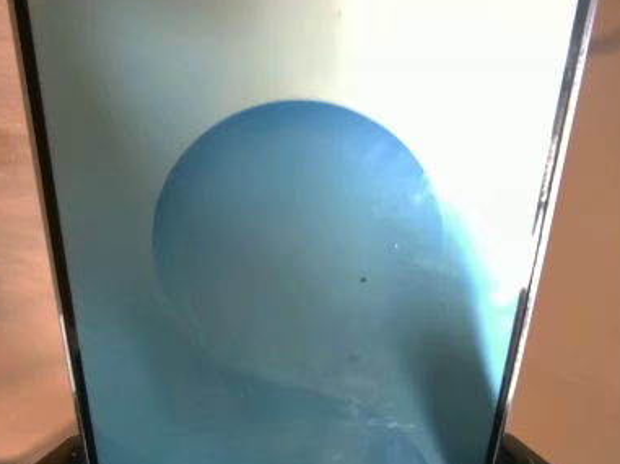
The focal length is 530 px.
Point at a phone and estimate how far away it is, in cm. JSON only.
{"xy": [301, 132], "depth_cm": 6.9}
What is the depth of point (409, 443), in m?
0.08
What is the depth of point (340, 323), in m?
0.08
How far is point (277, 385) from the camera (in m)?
0.08
